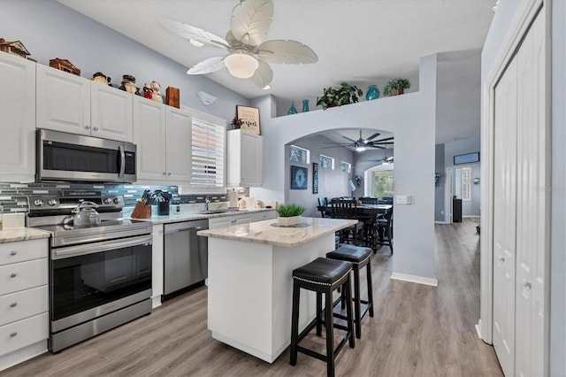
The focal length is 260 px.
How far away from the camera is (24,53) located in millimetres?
2213

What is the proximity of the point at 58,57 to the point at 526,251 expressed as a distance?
404 centimetres

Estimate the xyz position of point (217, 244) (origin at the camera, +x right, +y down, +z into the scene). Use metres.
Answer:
(-0.52, 0.45, 2.11)

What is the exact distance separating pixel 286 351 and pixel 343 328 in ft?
1.56

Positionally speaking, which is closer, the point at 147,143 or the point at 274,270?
the point at 274,270

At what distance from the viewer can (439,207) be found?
394 inches

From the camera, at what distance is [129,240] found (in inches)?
98.1

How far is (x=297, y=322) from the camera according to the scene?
1.83 m

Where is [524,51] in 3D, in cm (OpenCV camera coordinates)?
(129, -73, 141)

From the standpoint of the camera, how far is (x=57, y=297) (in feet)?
6.67

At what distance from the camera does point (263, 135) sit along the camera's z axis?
5059 millimetres

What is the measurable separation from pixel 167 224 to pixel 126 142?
999 mm

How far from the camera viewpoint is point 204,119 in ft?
13.1

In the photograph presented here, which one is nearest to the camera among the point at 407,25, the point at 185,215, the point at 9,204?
the point at 9,204

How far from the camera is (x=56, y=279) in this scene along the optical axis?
6.64 feet

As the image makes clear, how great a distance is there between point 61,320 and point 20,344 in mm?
239

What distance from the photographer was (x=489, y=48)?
2.14m

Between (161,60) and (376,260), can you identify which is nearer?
(161,60)

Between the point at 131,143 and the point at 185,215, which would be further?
the point at 185,215

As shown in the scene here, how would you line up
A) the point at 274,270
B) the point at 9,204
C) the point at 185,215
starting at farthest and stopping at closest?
the point at 185,215
the point at 9,204
the point at 274,270

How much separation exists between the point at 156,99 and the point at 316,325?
308 cm

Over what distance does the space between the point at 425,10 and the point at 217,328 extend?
354 cm

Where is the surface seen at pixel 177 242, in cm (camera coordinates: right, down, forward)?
(-121, 62, 301)
